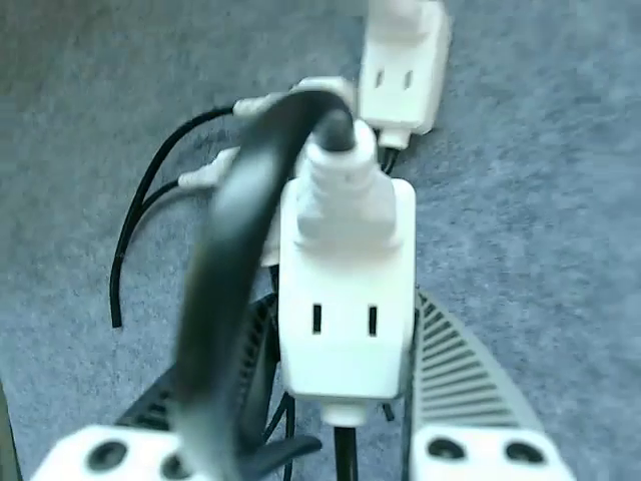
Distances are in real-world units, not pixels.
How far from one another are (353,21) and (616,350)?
0.565 feet

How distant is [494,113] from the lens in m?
0.180

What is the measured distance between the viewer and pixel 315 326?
111mm

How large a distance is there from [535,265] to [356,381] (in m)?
0.102

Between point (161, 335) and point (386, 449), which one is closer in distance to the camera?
point (386, 449)

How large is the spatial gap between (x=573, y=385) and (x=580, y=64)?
119 millimetres

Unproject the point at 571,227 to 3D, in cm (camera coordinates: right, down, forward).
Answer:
(9.4, -0.5, 16.9)

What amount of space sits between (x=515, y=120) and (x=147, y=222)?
0.677 feet

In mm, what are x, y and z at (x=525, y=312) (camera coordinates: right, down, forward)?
(81, 28, 178)

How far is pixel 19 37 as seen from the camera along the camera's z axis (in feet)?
1.067

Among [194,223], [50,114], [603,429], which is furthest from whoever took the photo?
[50,114]

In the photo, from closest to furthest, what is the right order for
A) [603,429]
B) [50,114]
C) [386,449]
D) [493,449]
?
[493,449] → [603,429] → [386,449] → [50,114]

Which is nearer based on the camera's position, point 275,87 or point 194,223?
point 275,87

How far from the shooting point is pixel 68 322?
313 mm

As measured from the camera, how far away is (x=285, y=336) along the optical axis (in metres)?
0.112

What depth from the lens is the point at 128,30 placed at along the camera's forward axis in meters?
0.273

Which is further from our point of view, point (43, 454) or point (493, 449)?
point (43, 454)

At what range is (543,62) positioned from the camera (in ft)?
0.561

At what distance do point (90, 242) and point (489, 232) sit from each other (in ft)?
0.811

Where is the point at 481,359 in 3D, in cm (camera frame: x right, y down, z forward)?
(3.5, 2.6, 9.8)

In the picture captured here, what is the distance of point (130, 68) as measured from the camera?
10.77 inches

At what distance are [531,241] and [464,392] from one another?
10.6 cm

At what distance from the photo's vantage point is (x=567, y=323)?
171mm
